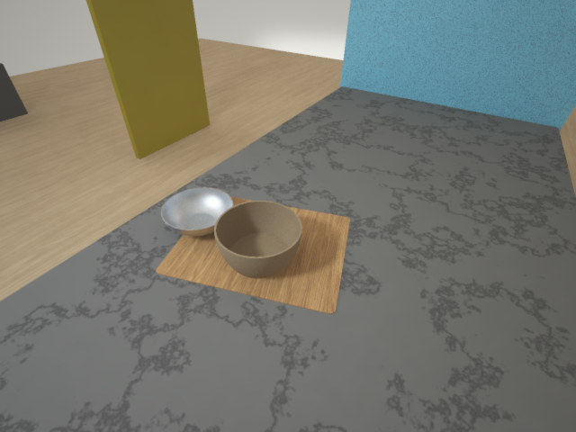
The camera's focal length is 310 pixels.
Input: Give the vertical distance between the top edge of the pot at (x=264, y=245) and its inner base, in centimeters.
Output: 8 cm
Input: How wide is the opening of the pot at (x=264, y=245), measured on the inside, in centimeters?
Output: 16 cm
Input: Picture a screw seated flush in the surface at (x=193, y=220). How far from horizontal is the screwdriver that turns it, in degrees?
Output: 89°
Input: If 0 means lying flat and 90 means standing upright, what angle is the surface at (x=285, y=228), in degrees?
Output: 72°
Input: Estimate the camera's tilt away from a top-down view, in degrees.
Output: 51°
